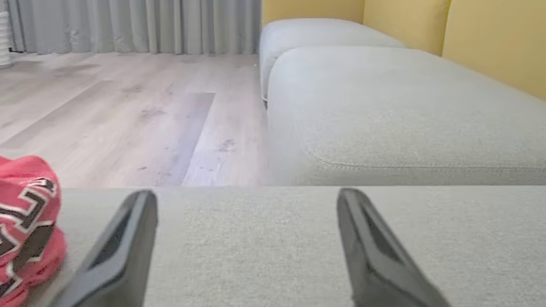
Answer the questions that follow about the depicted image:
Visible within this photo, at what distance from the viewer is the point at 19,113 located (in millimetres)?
2024

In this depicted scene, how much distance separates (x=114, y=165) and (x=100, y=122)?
1.581 feet

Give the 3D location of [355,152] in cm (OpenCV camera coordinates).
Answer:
(12.0, -0.2, 68.9)

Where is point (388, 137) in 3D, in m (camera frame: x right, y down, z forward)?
(0.176, -0.025, 0.721)

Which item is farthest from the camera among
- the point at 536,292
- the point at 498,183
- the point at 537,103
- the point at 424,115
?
the point at 537,103

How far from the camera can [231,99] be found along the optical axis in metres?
2.356

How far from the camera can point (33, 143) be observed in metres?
1.675

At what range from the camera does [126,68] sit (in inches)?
120.29

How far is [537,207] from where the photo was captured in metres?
0.445

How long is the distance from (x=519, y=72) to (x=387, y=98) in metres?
0.507

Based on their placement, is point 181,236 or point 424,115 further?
point 424,115

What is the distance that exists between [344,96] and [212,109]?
132.5 centimetres

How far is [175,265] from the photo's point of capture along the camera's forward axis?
13.13 inches

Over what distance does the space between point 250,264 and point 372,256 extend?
25.9 centimetres

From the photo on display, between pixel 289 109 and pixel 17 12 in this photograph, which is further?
pixel 17 12

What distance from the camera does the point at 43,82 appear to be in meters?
2.617

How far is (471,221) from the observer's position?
408 mm

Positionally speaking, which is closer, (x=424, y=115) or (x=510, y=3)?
(x=424, y=115)

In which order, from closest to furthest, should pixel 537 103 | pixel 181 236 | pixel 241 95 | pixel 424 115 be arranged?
1. pixel 181 236
2. pixel 424 115
3. pixel 537 103
4. pixel 241 95

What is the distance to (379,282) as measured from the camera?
0.081 m

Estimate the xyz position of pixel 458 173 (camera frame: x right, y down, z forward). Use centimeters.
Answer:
(26.2, 2.9, 66.8)

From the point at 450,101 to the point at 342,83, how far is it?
23.4 centimetres

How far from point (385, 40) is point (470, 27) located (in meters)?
0.491
